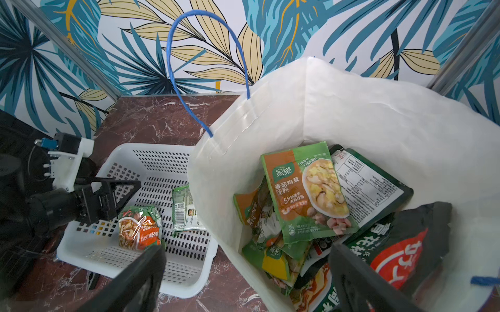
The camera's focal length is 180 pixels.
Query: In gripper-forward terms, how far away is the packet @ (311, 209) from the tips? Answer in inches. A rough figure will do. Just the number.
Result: 6
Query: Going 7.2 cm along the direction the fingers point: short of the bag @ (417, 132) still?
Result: Yes.
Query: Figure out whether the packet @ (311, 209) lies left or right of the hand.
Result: right
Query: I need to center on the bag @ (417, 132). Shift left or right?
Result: right
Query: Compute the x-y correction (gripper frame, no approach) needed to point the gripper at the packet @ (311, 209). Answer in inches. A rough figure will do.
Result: right: 4 / down: 5
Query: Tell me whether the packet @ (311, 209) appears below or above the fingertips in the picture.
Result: Above.
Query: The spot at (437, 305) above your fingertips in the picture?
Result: No.
